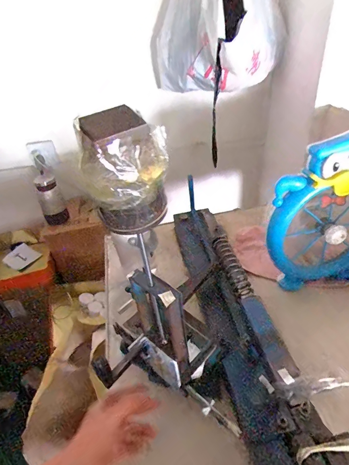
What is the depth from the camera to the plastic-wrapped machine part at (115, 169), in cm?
24.1
